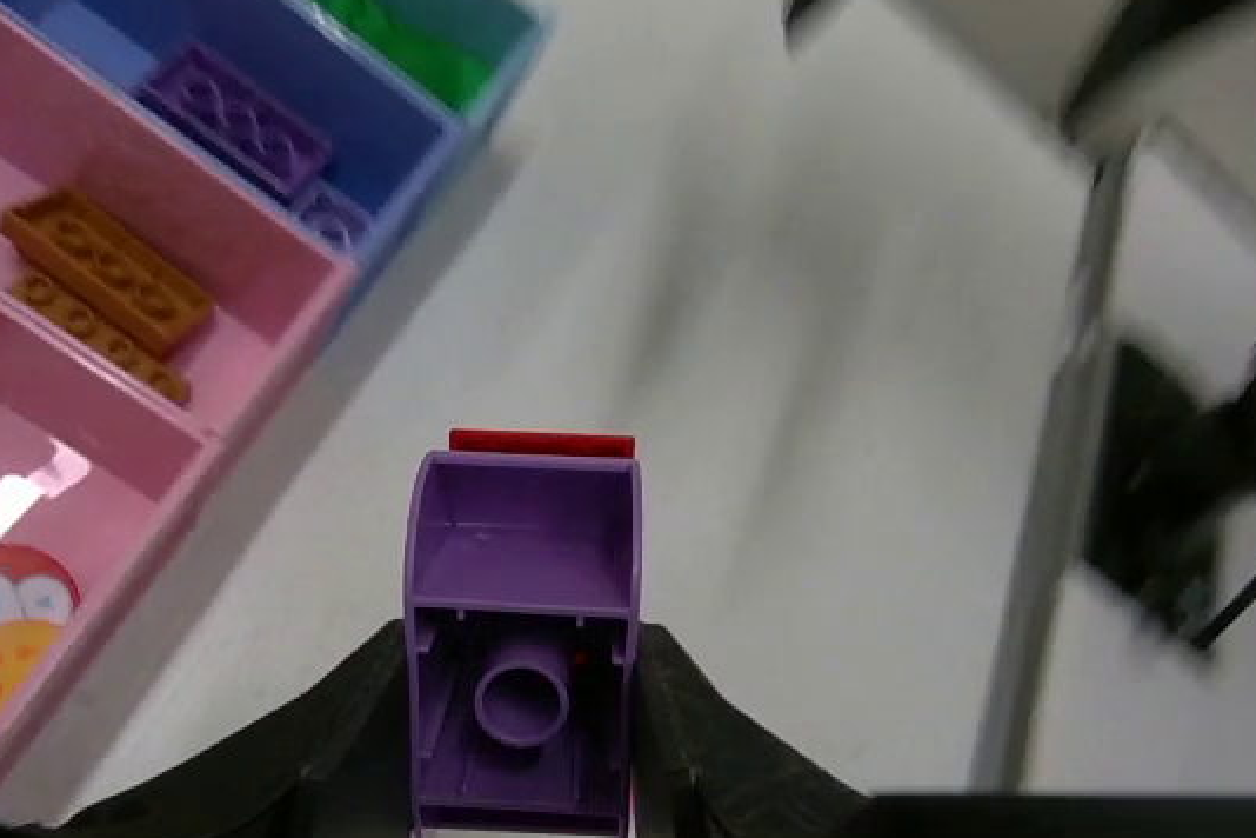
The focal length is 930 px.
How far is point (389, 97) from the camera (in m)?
0.324
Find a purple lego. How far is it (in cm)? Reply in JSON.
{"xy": [196, 90], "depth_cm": 34.1}
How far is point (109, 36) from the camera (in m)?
0.349
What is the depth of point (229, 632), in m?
0.314
